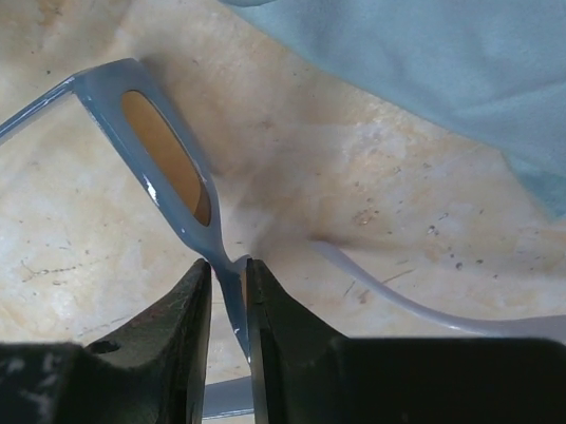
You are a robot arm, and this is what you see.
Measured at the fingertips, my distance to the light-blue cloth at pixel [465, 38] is 0.10m.
